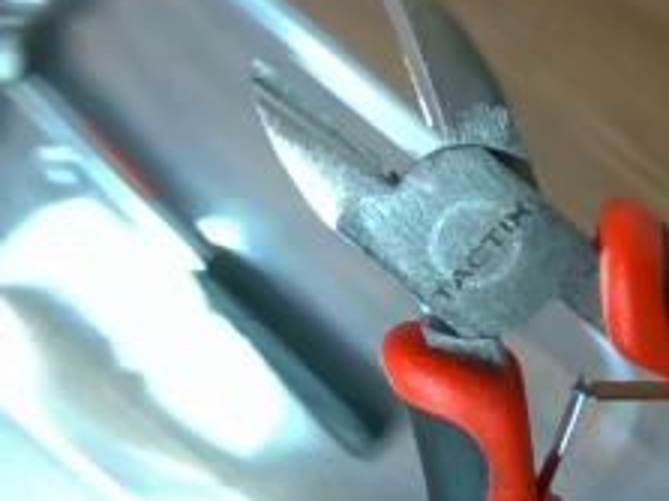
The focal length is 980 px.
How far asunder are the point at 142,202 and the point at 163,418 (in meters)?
0.073

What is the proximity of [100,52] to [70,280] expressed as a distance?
0.249ft

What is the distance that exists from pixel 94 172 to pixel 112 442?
0.302 feet

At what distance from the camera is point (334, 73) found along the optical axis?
0.317m

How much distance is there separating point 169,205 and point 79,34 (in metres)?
0.062

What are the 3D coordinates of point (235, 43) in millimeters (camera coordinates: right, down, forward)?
(-30, -65, 324)

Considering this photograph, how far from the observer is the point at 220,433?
0.336m

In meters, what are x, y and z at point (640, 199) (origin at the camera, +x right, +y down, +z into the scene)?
(0.095, -0.016, 0.296)

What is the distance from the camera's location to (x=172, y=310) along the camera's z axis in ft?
1.104

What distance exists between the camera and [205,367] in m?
0.336

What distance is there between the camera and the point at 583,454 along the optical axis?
30.6 centimetres

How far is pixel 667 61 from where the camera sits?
0.291 metres

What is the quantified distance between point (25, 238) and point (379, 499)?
149mm

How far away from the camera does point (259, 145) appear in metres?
0.325

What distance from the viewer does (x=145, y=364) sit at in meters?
0.341

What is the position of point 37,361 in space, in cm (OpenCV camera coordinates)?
(-10.1, 3.9, 35.0)

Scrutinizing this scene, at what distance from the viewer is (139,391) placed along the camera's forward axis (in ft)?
1.122
